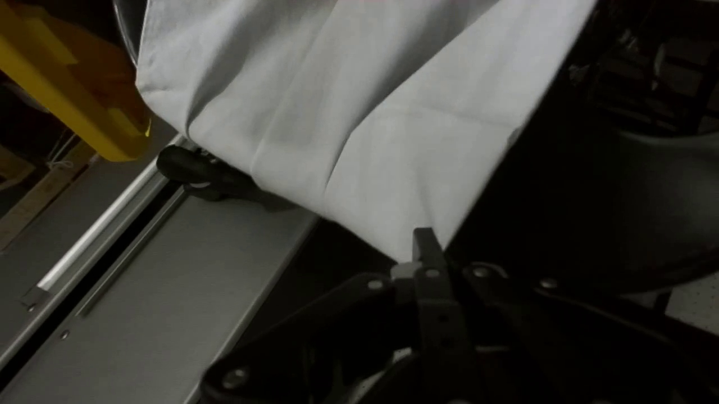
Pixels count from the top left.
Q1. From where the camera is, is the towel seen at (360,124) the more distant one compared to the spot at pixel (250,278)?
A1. No

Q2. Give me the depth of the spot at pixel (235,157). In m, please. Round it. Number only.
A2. 0.26

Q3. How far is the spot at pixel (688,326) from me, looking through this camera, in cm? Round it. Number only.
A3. 10

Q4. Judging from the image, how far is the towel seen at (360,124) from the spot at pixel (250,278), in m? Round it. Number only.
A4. 0.64

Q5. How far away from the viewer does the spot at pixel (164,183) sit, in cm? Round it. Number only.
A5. 105

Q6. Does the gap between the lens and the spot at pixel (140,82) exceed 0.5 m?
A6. No

